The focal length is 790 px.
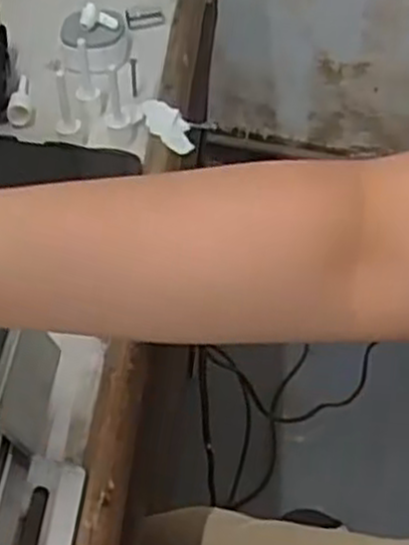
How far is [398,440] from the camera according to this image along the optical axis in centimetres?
124.7

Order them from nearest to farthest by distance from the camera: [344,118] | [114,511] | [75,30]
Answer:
[114,511]
[75,30]
[344,118]

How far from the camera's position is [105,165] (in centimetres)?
59.4

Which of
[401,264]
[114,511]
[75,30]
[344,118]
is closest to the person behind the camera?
[401,264]

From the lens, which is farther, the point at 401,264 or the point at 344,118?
the point at 344,118

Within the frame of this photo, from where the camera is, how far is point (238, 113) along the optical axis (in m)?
1.695

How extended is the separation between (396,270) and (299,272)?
35 millimetres

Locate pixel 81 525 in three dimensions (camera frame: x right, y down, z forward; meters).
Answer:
(-0.062, 0.128, 0.386)

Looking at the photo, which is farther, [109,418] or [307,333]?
[109,418]

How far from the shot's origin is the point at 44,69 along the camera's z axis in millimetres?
691

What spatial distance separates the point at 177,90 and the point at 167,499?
0.510 metres

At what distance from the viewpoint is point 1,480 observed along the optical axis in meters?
0.338

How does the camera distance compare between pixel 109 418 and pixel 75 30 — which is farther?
pixel 75 30

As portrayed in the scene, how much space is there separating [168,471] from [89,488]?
1.814 ft

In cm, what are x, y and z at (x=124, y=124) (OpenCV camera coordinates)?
(-6.1, -11.1, 60.0)

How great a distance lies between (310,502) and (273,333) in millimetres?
1023

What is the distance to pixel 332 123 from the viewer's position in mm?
1632

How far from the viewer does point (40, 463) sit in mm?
394

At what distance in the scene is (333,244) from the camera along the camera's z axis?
30.0 centimetres

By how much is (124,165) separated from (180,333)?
0.300 meters

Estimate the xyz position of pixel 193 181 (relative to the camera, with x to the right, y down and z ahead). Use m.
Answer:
(-0.005, -0.035, 0.311)

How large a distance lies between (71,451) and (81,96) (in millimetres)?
311

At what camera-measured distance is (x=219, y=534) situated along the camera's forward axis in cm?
62.0
